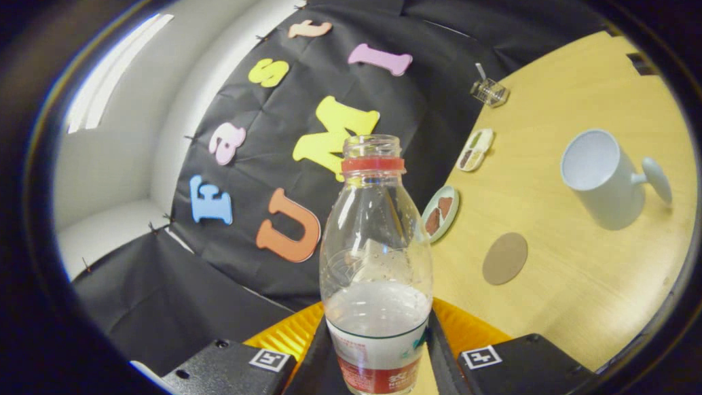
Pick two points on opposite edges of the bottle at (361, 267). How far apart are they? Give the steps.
Physical size ~ 5.4 cm
Edge pixels: (320, 269), (431, 265)
Size in pixels = sqrt((431 - 320)**2 + (269 - 265)**2) = 111 px
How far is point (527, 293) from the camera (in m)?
0.226
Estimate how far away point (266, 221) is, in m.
0.931
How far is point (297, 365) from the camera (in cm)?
6.9
